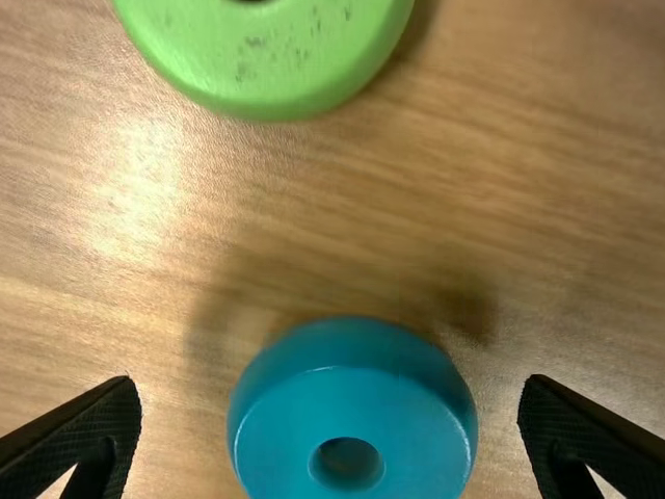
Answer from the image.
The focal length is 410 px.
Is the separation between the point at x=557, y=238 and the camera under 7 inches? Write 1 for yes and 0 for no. 1
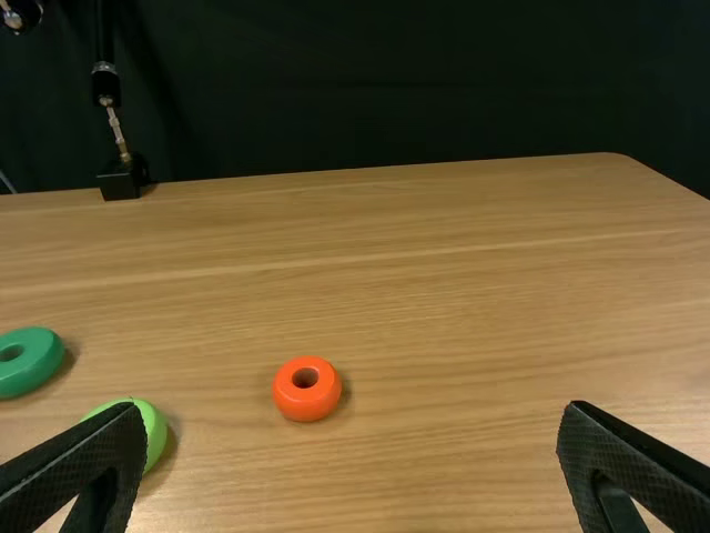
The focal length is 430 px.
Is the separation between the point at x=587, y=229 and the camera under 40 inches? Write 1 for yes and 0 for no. 1
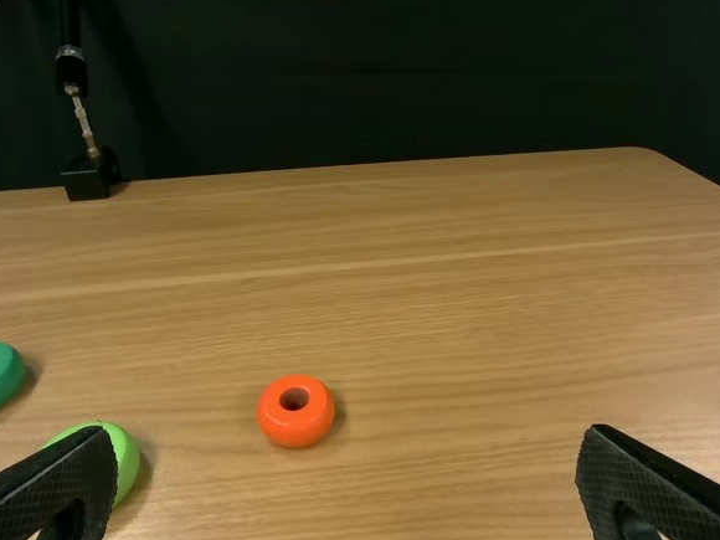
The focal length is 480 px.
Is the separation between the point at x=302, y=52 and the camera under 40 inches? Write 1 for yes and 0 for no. 1
